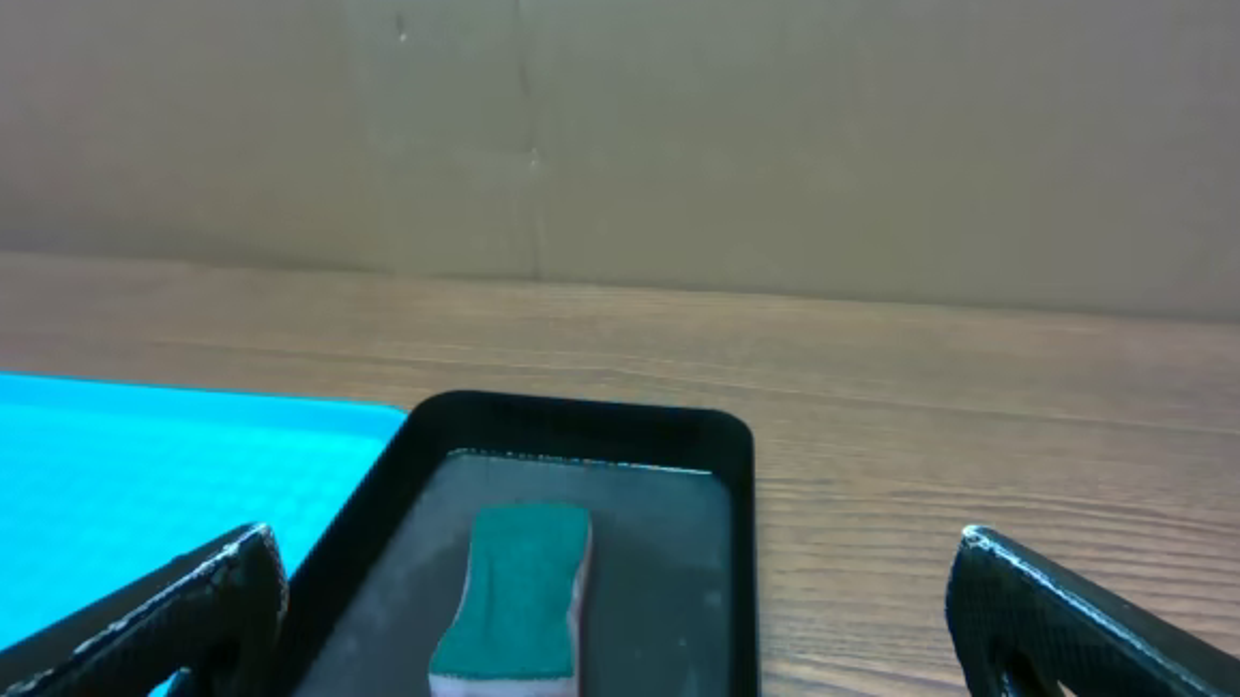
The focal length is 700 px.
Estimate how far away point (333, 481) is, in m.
0.393
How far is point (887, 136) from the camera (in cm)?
53.8
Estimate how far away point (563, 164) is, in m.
0.601
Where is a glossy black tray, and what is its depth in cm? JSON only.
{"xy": [648, 464], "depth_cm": 39.7}
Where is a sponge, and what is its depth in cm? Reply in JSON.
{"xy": [511, 642], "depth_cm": 26.5}
